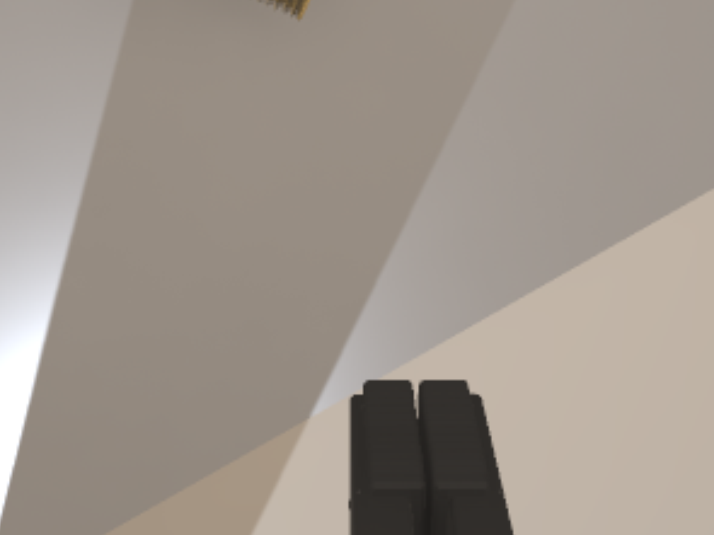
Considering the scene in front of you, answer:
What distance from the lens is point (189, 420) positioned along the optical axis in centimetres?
38.1

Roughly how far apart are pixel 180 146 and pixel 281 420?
109 millimetres

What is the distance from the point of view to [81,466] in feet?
1.275

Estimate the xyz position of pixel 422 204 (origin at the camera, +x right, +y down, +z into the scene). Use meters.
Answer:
(0.021, -0.020, 0.345)

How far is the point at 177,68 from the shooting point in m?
0.323

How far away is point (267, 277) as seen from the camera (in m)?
0.356

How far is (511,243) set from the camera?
35.2cm

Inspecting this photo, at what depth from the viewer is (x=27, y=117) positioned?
0.328m

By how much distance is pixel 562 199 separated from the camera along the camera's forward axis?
0.346m

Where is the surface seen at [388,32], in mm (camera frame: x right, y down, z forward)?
(9, -71, 320)

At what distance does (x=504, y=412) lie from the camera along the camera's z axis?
1.257 feet

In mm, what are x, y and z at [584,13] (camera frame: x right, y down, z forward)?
(68, -76, 319)

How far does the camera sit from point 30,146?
0.333 meters
